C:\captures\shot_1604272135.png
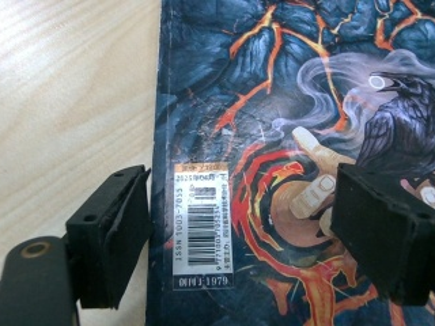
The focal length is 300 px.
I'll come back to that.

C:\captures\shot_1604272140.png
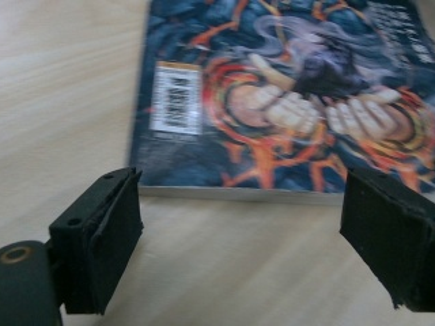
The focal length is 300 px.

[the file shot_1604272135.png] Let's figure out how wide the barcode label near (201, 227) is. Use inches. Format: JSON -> {"estimate_in": 0.7}
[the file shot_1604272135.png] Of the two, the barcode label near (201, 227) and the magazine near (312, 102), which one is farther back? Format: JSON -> {"estimate": "magazine"}
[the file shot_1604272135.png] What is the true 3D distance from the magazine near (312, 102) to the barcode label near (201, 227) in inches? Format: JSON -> {"estimate_in": 2.5}
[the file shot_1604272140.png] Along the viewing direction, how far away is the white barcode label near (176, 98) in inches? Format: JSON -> {"estimate_in": 5.1}
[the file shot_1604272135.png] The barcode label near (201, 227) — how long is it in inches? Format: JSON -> {"estimate_in": 1.6}
